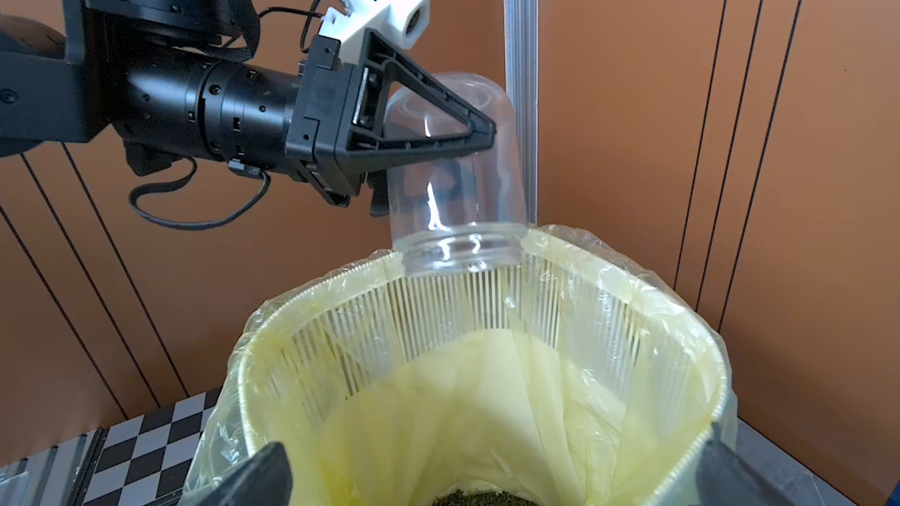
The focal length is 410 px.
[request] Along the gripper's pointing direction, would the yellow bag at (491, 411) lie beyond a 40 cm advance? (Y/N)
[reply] N
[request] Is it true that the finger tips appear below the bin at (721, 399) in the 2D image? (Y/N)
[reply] Y.
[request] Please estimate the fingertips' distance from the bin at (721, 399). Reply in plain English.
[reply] 17.3 cm away.
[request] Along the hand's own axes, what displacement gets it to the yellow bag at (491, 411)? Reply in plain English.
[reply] Shift 0.5 cm to the left, 26.4 cm down and 24.5 cm forward.
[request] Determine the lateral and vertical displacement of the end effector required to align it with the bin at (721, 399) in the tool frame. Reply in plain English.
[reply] The in-plane displacement from the gripper axis to the bin at (721, 399) amounts to 11.9 cm to the right and 8.3 cm down.
